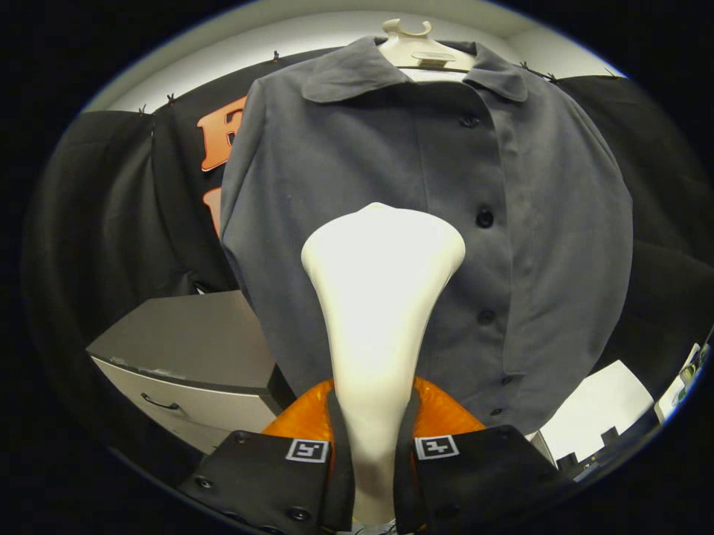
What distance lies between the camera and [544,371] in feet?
0.674

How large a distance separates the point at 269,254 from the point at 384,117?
0.162 metres

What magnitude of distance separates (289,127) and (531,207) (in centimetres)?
24.0

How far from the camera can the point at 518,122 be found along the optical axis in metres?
0.160

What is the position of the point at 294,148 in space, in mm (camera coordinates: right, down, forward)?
(-54, -116, 174)

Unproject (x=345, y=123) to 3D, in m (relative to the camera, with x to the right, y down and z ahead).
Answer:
(-0.012, -0.138, 0.165)

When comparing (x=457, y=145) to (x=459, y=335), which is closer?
(x=457, y=145)

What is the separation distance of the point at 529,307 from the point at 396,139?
0.738 feet

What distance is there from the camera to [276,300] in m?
0.191

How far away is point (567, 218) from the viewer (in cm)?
17.9

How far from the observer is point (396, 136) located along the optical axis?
0.542 feet

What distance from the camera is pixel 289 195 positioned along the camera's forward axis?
18.3cm

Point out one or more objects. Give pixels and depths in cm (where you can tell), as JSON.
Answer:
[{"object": "grey shirt", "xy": [544, 223], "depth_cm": 18.1}, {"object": "white garment steamer", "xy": [381, 297], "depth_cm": 11.9}, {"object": "hanger", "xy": [415, 44]}, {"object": "grey drawer cabinet", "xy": [203, 348], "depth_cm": 29.6}]

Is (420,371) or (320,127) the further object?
(420,371)

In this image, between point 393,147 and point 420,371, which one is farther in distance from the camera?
point 420,371

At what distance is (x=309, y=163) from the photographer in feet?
0.579

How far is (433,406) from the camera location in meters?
0.096

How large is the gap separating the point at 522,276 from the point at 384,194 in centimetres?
15.6
